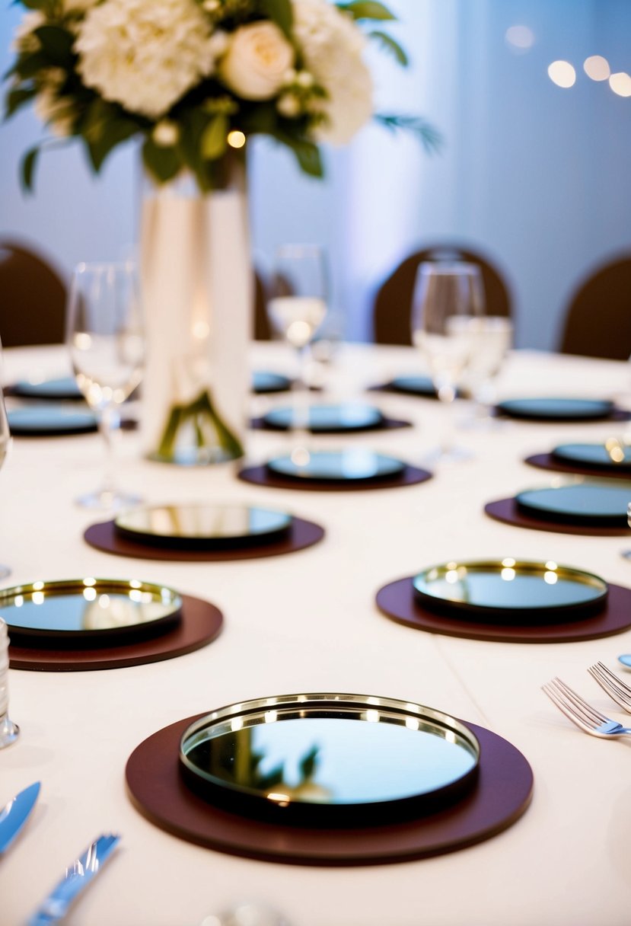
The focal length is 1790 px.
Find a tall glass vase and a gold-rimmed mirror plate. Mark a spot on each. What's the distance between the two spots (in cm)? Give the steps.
Tall glass vase: at (196, 320), depth ≈ 213.8 cm
Gold-rimmed mirror plate: at (326, 755), depth ≈ 131.1 cm
Difference in the image plane ≈ 41.4 cm
Depth difference = 213.8 − 131.1 = 82.7 cm
Distance = √(difference in the image plane² + depth difference²) = √(41.4² + 82.7²) = 92.5 cm
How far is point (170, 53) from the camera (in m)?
1.98
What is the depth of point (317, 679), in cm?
146.9
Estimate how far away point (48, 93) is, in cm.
210.8
